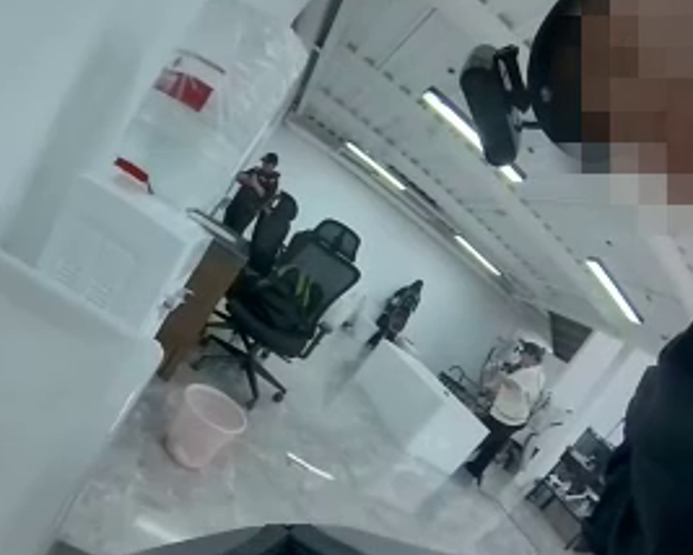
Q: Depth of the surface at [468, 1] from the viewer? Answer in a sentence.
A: I'd estimate 2.39 metres.
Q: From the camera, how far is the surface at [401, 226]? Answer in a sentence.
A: The depth is 5.46 metres.
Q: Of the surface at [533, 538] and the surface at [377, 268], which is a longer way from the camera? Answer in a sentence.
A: That's the surface at [377, 268].
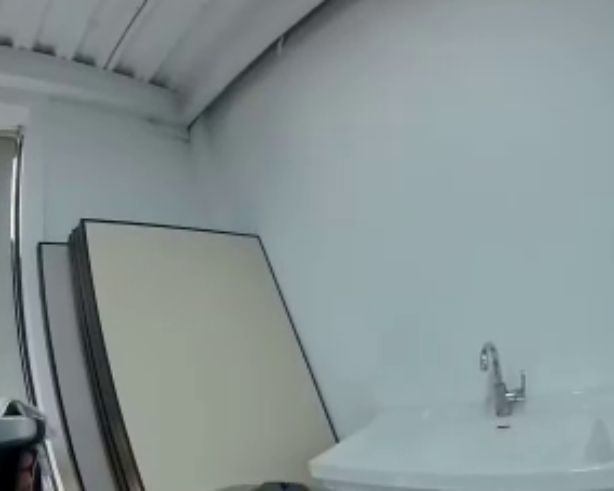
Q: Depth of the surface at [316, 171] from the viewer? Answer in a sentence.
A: I'd estimate 1.62 metres.
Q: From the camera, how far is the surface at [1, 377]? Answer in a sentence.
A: The depth is 1.06 metres.
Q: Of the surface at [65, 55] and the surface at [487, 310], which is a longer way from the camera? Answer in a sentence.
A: That's the surface at [65, 55].
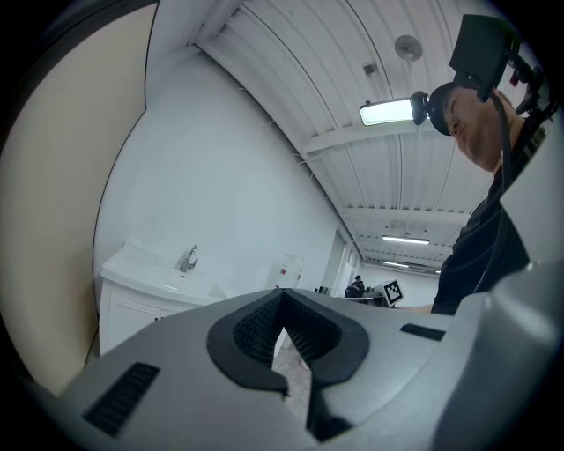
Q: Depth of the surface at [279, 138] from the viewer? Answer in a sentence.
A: I'd estimate 1.72 metres.
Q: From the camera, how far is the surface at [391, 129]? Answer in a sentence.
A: The depth is 0.97 metres.
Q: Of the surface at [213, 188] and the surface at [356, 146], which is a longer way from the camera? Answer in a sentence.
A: That's the surface at [356, 146].
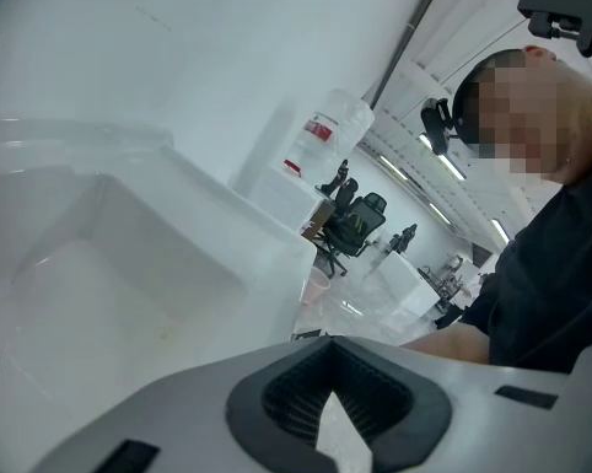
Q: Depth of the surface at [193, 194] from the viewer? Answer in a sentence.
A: I'd estimate 0.38 metres.
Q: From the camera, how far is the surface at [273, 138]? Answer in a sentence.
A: The depth is 1.04 metres.
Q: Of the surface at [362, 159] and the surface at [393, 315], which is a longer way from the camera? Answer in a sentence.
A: That's the surface at [362, 159].
